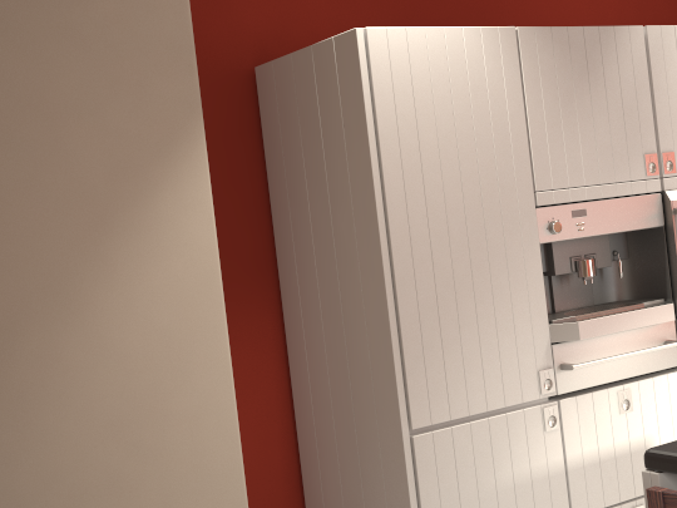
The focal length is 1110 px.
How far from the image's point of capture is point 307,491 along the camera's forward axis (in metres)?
4.10

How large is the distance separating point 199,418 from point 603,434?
1454 millimetres

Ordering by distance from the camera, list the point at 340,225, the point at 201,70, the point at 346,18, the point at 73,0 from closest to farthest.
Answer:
the point at 73,0
the point at 340,225
the point at 201,70
the point at 346,18

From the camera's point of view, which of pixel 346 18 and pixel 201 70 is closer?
pixel 201 70

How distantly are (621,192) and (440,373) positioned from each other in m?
1.03

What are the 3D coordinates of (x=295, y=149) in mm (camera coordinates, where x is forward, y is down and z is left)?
(3888, -365, 151)

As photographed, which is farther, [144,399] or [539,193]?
[539,193]

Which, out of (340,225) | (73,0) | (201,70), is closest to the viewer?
(73,0)

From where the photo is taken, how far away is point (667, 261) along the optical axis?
4.16 m

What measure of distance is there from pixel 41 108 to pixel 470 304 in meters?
1.49

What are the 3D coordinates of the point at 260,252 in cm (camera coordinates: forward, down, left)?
(409, -1, 29)

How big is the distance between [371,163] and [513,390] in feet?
3.03

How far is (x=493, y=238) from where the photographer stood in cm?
372

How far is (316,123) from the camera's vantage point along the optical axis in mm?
3744

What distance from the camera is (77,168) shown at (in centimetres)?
330

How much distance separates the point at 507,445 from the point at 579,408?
0.35 meters

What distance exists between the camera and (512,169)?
12.4ft

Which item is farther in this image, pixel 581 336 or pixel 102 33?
pixel 581 336

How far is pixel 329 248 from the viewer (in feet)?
12.4

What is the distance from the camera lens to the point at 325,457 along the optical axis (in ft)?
13.0

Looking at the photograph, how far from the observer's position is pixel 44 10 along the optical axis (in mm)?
3268

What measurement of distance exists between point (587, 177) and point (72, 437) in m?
1.97

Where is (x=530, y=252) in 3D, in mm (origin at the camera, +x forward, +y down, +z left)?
(3800, -5, -659)
